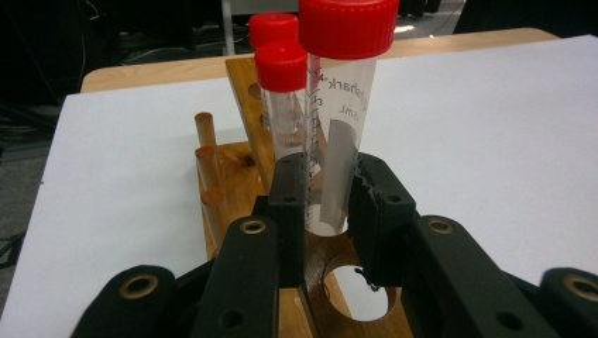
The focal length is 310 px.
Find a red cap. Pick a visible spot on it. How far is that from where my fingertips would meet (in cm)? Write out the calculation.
Where the fingertips would meet: at (325, 189), depth ≈ 11.4 cm
Red cap: at (347, 26), depth ≈ 5.5 cm
Forward = object depth − fingertip depth = 5.5 − 11.4 = -5.9 cm
Right of the fingertips ≈ -0.1 cm
Down from the fingertips ≈ -3.3 cm
Total distance = √(forward² + right² + down²) = √((-5.9)² + (-0.1)² + (-3.3)²) = 6.8 cm
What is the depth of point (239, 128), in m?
0.286
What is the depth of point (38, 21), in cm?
103.1
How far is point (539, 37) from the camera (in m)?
0.569
